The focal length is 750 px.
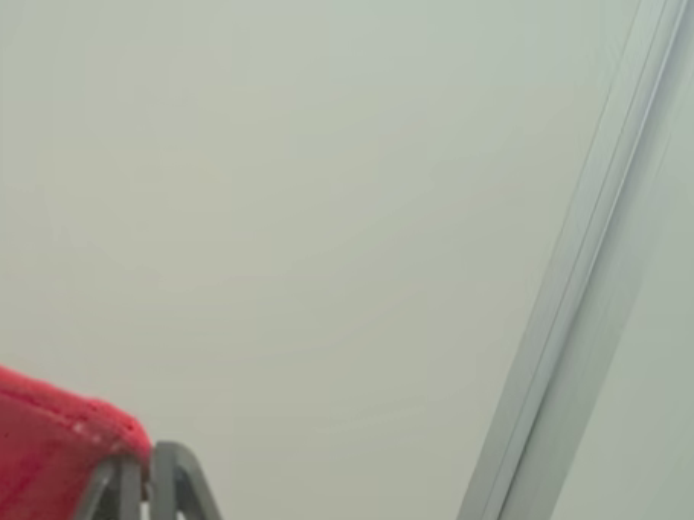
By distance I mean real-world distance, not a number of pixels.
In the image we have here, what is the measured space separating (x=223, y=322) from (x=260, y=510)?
16.9cm

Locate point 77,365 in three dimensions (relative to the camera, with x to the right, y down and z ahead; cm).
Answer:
(-23.7, 8.9, 64.1)

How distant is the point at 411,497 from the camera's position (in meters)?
0.656

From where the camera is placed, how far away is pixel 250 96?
26.75 inches

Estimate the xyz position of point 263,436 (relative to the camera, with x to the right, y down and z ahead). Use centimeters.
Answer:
(-7.0, 15.2, 65.1)

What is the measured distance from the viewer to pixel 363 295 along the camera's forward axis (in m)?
0.671

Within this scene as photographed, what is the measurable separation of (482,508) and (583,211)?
0.836 feet

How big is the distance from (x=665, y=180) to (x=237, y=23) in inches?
14.43

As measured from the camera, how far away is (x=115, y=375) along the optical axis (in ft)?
2.101

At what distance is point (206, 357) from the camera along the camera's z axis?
2.145 ft

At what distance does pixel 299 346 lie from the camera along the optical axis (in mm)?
662

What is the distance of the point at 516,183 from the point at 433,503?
27.2 centimetres

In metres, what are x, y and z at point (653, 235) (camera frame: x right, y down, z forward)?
(0.233, -0.014, 0.694)

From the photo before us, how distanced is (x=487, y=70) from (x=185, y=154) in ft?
0.826

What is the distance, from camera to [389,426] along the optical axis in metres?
0.662

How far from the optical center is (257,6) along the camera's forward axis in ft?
2.253

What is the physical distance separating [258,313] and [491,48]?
0.281 meters

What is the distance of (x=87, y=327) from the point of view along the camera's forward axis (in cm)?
64.7
